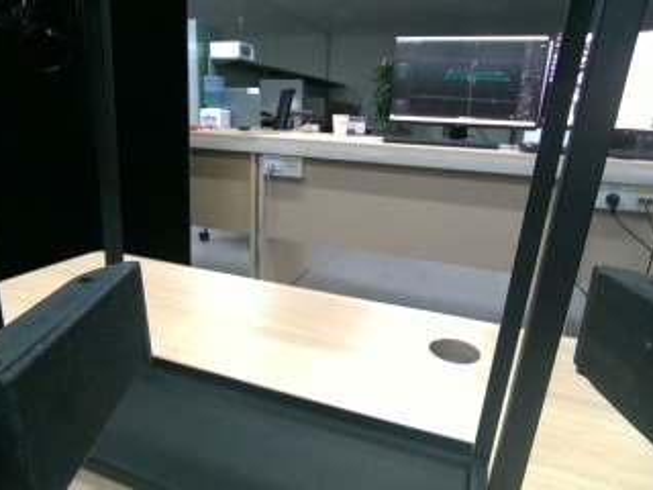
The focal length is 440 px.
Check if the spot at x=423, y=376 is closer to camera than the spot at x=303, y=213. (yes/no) Yes
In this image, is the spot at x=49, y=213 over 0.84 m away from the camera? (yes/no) Yes
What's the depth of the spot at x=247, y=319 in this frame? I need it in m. 0.35 m
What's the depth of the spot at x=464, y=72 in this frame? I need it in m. 1.76 m
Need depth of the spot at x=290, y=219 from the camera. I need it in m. 1.39 m
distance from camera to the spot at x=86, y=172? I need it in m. 1.36 m
